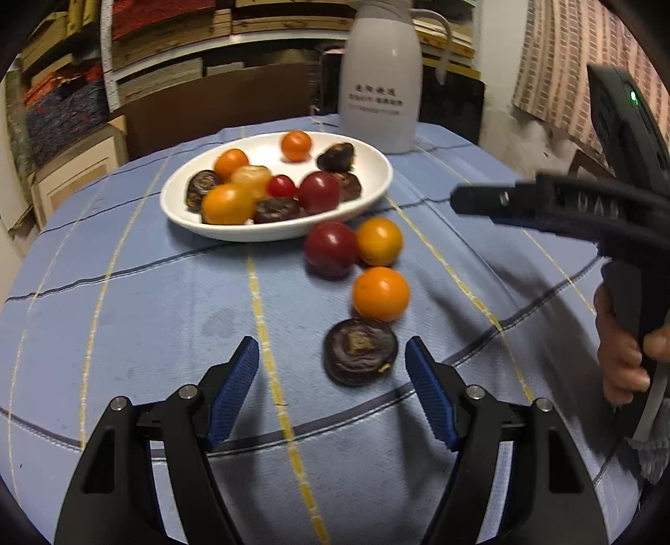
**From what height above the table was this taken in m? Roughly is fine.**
It's 0.14 m up.

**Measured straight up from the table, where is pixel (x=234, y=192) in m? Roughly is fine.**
Its height is 0.05 m.

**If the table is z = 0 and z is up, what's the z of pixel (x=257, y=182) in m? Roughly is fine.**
Its height is 0.03 m.

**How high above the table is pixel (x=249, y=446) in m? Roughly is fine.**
It's 0.00 m up.

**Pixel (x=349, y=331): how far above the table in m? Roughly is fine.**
Its height is 0.02 m.

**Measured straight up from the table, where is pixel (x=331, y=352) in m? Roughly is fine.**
Its height is 0.02 m.

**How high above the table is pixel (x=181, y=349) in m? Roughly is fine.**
It's 0.00 m up.

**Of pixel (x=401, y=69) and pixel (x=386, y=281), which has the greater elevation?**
Pixel (x=401, y=69) is higher.

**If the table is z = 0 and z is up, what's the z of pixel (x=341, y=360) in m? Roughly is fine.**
It's 0.02 m up.

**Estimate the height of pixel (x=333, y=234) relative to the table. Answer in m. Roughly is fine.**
Its height is 0.03 m.

